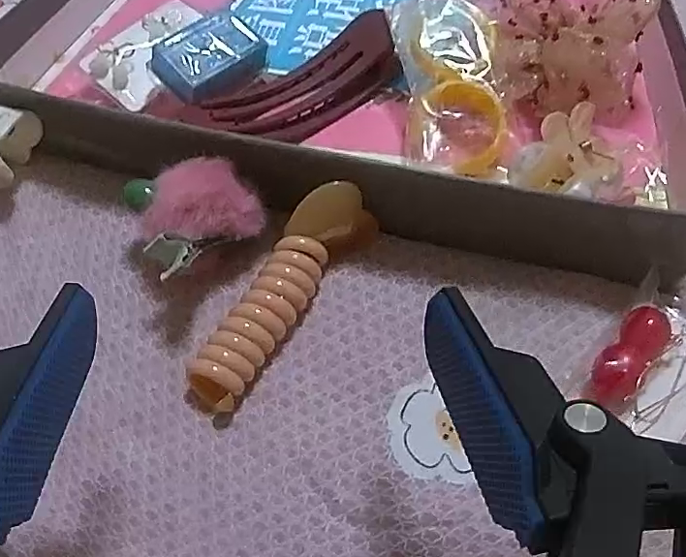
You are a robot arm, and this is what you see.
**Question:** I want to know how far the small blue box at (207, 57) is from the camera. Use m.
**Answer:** 0.223

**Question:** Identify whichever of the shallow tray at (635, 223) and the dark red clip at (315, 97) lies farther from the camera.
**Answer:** dark red clip

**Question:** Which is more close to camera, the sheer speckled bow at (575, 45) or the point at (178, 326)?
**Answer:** point at (178, 326)

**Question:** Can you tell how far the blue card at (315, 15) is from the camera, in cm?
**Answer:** 27.7

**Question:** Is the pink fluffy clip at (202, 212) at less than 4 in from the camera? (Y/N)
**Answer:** N

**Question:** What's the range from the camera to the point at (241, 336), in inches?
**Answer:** 6.7

